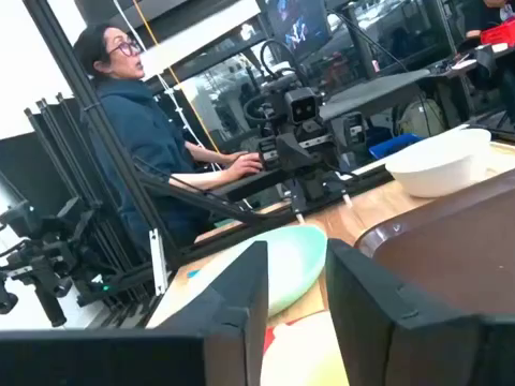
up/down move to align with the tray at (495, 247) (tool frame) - Down by 0.14 m.
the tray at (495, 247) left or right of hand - Right.
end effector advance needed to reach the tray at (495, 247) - 0.26 m.
